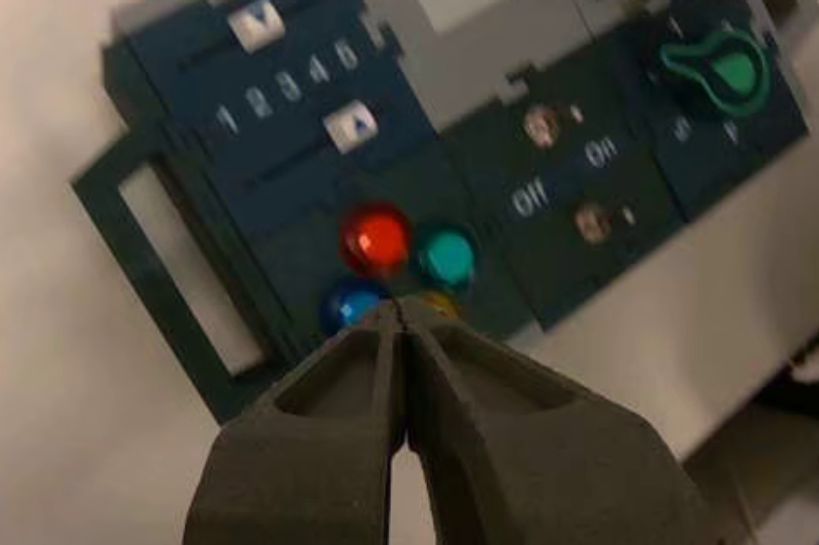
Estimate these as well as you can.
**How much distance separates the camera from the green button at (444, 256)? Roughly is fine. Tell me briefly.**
The green button at (444, 256) sits 33 cm from the camera.

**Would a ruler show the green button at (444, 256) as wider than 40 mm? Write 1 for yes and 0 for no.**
0

